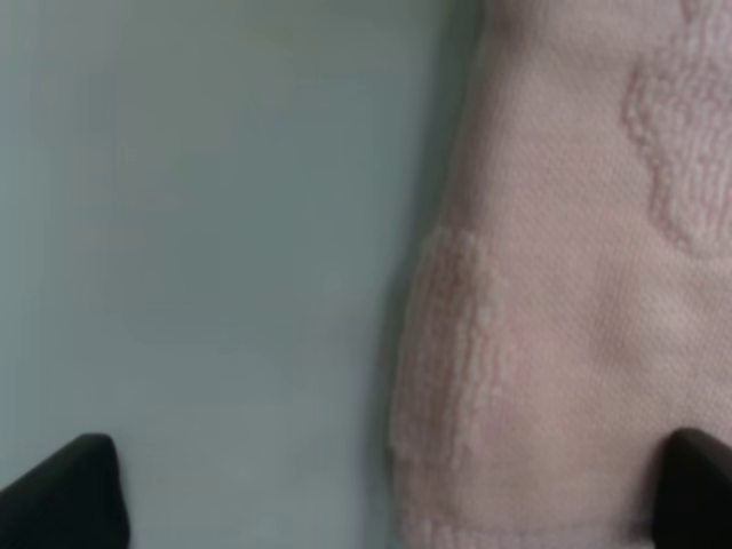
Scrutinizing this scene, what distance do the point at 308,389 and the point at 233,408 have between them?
13 mm

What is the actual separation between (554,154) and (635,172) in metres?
0.013

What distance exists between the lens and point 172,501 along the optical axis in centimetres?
12.5

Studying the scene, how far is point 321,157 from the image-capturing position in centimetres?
11.0

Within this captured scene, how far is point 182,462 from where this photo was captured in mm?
123

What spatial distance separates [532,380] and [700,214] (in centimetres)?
3.5

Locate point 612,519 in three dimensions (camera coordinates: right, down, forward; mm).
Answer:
(40, 40, 116)

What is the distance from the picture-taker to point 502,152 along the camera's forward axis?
3.96 inches

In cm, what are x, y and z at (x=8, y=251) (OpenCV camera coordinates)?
(-5.9, -0.4, 11.5)

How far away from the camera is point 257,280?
0.115 metres

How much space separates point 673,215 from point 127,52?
0.282 ft

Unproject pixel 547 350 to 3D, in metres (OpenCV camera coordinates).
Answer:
(0.027, 0.011, 0.108)

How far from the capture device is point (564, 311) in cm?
10.7

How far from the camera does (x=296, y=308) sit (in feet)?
0.381

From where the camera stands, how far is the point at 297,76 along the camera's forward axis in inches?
4.23

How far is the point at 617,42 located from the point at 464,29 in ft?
0.072

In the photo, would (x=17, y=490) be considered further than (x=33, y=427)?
No

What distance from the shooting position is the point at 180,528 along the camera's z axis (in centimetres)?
12.6

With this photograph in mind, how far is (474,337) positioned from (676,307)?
0.104ft
